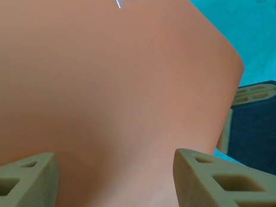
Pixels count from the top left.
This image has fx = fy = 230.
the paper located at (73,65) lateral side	left
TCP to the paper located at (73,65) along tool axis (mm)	25
